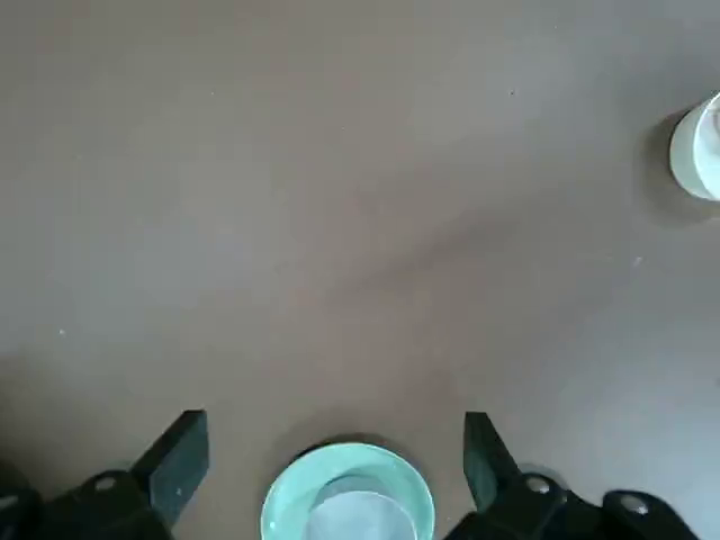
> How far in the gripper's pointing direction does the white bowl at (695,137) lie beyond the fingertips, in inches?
11 in or so.
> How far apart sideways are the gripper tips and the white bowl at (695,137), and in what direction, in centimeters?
Something like 32 cm right.
